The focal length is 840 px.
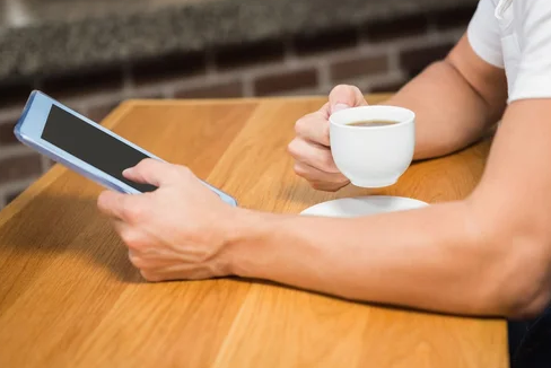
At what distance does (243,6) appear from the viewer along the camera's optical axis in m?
1.84

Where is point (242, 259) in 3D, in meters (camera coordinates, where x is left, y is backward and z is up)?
(0.03, -0.77, -0.07)

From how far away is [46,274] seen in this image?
0.82m

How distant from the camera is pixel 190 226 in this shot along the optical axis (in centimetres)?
78

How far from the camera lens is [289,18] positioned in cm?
190

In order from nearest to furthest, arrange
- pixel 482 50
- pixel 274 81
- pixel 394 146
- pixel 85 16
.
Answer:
pixel 394 146
pixel 482 50
pixel 85 16
pixel 274 81

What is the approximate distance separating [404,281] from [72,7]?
53.8 inches

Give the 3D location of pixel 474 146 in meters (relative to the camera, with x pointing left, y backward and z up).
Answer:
(-0.26, -1.10, 0.05)

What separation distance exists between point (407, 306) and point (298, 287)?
0.10 meters

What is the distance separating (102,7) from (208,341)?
1.29 meters

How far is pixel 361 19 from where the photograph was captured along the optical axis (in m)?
1.99

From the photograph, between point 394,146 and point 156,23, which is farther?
point 156,23

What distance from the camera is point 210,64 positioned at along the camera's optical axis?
2039mm

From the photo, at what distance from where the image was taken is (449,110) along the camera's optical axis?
3.56 ft

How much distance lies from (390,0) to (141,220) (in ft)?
4.46

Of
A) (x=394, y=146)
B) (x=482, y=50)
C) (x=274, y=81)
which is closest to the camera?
(x=394, y=146)

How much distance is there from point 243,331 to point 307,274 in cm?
8

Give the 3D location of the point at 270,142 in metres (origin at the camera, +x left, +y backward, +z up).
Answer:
(0.01, -1.14, 0.06)

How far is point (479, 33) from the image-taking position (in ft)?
3.54

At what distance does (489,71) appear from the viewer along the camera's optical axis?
1.09 meters

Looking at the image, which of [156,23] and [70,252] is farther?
[156,23]

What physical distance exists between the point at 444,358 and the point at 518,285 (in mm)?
100

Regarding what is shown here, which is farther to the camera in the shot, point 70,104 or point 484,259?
point 70,104
